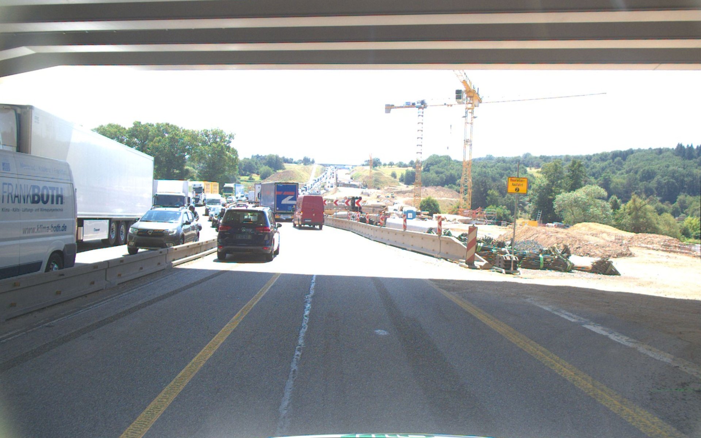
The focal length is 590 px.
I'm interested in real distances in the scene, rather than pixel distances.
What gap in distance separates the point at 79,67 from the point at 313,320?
46.2 ft

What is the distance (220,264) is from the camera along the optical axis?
17.6 meters

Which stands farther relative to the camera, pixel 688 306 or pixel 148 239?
pixel 148 239

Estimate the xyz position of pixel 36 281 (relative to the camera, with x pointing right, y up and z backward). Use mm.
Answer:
(-4729, -925, -8711)

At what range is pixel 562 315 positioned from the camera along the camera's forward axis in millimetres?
9379

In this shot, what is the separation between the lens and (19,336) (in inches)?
276

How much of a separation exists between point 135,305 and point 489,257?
40.3 ft

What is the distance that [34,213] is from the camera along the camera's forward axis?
10.3 m

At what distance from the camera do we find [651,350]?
6.99 meters

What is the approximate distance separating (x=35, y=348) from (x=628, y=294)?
11.5 metres

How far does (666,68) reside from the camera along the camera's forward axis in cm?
1556

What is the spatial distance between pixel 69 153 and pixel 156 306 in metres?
10.8

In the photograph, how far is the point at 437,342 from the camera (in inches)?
283

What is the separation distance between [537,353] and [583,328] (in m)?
2.07

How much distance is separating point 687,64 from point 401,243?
14794 mm

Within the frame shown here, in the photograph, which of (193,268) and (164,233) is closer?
(193,268)

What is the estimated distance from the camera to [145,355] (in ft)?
20.6

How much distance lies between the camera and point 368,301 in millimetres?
10549

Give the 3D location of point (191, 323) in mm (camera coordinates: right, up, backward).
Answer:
(-2292, -1437, -8177)

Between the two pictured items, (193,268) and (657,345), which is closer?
(657,345)

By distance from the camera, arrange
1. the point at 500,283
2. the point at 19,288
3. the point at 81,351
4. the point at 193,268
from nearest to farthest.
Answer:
the point at 81,351
the point at 19,288
the point at 500,283
the point at 193,268

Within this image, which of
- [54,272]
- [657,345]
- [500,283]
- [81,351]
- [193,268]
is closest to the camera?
[81,351]

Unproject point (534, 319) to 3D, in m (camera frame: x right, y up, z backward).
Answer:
(2.72, -1.51, -9.00)
